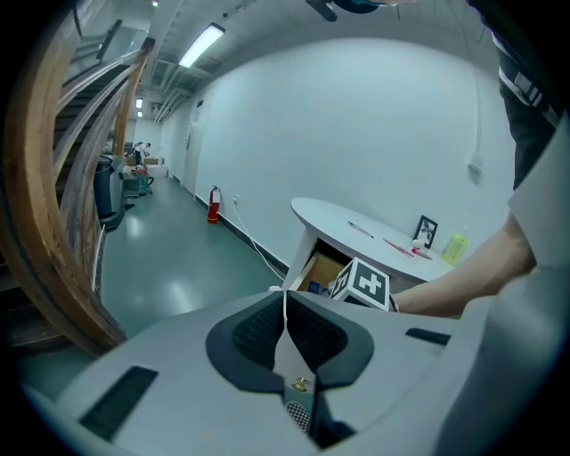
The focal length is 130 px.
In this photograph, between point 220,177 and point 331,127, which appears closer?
point 331,127

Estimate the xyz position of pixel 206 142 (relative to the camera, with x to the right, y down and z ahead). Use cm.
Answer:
(-123.0, -128.6, 179.0)

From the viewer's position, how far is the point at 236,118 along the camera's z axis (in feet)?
4.336

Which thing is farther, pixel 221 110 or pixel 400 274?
pixel 221 110

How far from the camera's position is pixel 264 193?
1.216m

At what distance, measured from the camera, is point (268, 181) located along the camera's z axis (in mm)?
1168

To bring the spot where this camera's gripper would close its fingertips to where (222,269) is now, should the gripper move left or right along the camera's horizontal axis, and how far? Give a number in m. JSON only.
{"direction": "left", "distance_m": 0.537}

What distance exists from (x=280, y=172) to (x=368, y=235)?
899 mm

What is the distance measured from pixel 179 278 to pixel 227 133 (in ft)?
5.483

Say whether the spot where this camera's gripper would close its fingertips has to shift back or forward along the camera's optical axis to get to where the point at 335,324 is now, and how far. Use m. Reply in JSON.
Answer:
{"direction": "back", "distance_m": 0.057}

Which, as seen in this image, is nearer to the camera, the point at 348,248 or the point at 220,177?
the point at 348,248

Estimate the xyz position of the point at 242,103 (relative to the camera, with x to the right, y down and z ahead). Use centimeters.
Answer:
(-47.8, -140.5, 123.5)

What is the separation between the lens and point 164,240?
3.602 ft

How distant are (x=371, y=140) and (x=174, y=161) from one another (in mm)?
4609

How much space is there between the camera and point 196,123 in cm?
201.4

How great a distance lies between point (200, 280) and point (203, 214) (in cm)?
122.9

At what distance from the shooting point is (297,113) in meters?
0.909

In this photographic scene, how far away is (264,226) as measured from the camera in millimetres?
1282

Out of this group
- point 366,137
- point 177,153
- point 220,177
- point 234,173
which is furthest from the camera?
point 177,153

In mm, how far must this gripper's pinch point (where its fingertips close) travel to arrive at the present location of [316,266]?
372

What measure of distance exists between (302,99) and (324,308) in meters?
1.324

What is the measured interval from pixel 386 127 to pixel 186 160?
10.990 ft

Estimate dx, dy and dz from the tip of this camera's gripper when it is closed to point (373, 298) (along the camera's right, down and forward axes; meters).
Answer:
(0.101, 0.038, 0.024)

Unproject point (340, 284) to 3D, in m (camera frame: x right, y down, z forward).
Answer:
(0.081, 0.086, 0.173)

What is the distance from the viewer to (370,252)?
250 millimetres

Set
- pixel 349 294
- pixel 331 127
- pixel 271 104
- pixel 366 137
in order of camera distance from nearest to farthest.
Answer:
1. pixel 349 294
2. pixel 366 137
3. pixel 331 127
4. pixel 271 104

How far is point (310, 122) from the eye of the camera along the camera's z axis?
86.4 cm
